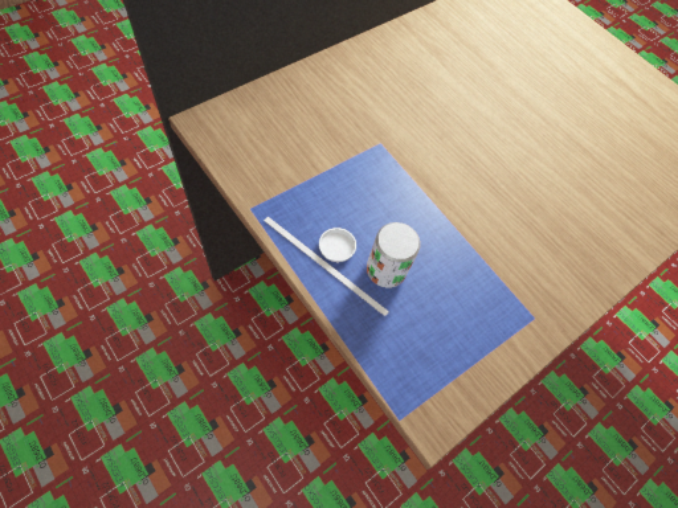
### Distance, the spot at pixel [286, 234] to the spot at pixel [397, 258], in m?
0.23 m

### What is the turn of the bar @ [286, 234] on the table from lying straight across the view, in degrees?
39 degrees

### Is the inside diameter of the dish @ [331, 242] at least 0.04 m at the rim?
yep

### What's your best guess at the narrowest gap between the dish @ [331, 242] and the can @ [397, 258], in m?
0.03 m

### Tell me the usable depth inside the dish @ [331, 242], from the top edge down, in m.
0.01 m

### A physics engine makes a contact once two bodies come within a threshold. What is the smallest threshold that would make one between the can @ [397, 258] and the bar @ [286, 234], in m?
0.03 m

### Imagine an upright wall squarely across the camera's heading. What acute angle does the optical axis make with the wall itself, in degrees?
28 degrees

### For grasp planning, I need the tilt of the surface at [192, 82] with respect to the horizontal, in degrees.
90 degrees

